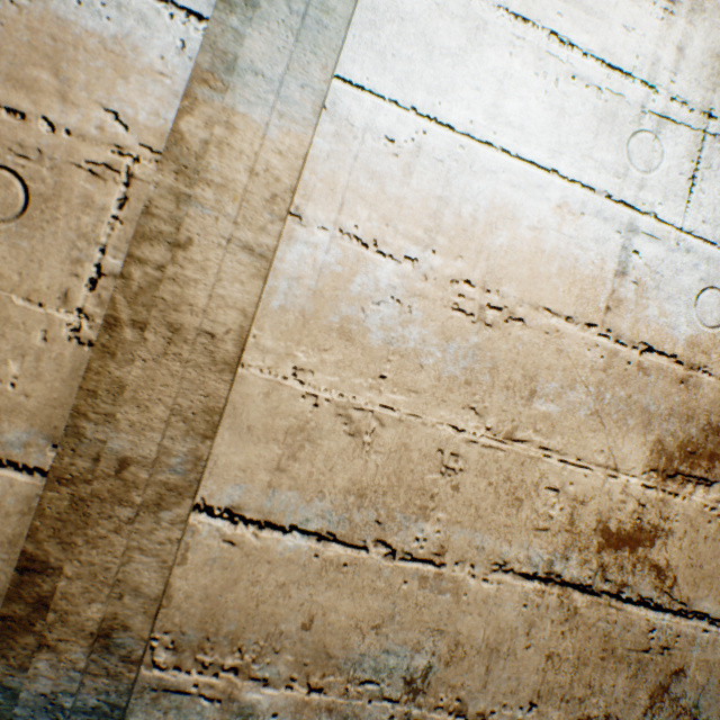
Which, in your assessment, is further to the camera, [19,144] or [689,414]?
[689,414]

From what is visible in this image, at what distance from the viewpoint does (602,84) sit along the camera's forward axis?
93cm

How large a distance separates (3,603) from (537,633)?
112 centimetres

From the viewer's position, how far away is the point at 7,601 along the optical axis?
2.15 feet

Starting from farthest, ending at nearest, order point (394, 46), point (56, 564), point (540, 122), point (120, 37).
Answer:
point (540, 122) > point (394, 46) > point (120, 37) > point (56, 564)

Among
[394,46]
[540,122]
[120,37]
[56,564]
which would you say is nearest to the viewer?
[56,564]

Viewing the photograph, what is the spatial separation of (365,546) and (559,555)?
19.4 inches

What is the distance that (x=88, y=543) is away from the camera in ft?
2.16

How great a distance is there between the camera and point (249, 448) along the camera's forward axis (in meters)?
0.77

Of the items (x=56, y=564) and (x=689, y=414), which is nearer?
(x=56, y=564)

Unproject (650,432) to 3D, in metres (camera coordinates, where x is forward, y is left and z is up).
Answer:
(0.94, -0.76, -0.19)

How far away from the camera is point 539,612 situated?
88 cm

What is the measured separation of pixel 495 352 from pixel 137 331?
776mm

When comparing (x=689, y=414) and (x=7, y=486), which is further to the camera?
(x=689, y=414)

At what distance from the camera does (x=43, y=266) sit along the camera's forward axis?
0.70 meters

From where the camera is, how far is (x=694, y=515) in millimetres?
958

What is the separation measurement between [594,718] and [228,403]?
119cm

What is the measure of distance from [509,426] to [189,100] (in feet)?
3.24

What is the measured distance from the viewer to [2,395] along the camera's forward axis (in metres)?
0.69

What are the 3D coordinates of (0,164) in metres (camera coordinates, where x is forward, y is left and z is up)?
(0.69, 0.69, 0.38)

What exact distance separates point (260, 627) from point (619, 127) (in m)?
1.48

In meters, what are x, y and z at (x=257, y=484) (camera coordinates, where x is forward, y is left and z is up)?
(0.77, 0.22, -0.27)

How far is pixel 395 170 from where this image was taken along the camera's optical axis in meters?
0.83
